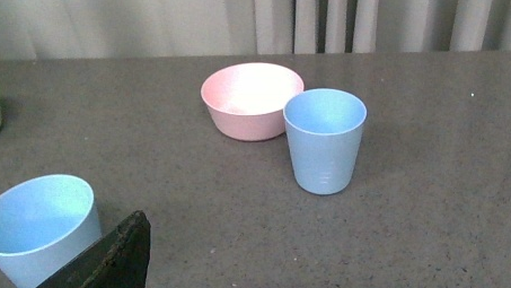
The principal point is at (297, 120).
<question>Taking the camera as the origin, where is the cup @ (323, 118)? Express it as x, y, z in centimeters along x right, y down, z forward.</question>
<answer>(2.6, -0.3, 45.6)</answer>
